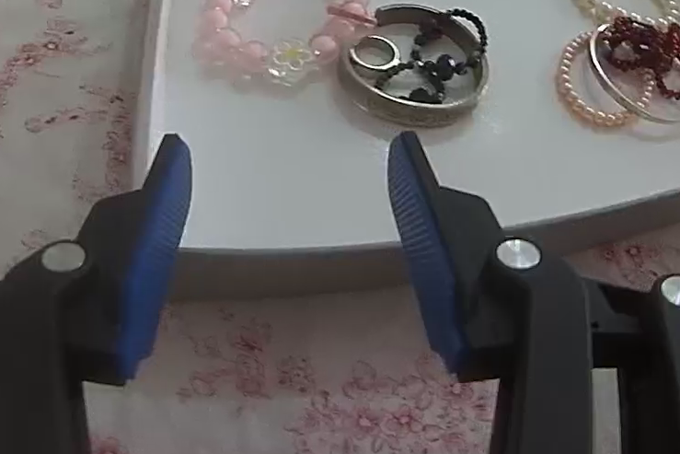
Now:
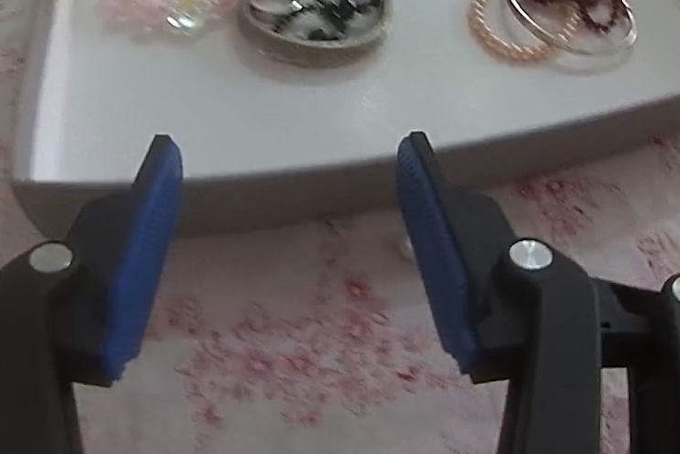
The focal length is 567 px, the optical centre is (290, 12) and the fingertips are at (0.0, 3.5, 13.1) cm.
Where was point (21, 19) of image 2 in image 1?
[110, 55]
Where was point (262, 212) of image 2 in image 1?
[379, 276]
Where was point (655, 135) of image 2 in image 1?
out of view
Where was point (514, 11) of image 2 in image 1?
[598, 76]
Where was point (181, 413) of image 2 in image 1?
out of view
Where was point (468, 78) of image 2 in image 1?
[556, 142]
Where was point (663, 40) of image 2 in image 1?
out of view
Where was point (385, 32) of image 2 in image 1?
[482, 94]
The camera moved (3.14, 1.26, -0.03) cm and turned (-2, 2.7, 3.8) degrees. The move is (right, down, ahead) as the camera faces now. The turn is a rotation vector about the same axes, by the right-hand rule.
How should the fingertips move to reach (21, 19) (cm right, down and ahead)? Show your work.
In image 1: (110, 55)
Lens distortion: too large to triangulate
Depth ≈ 23.2 cm
Right of the camera ≈ -12.0 cm
Down from the camera ≈ 0.3 cm
From the fingertips = (right, down, depth) - fingertips = (-12.0, 0.3, 23.2) - (0.0, 3.5, 13.1) = (-12.0, -3.2, 10.1) cm
Between the fingers? no
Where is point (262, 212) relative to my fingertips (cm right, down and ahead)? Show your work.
In image 1: (379, 276)
Lens distortion: too large to triangulate
Depth ≈ 15.5 cm
Right of the camera ≈ -0.8 cm
Down from the camera ≈ 5.7 cm
From the fingertips = (right, down, depth) - fingertips = (-0.8, 5.7, 15.5) - (0.0, 3.5, 13.1) = (-0.8, 2.2, 2.4) cm
Between the fingers? no
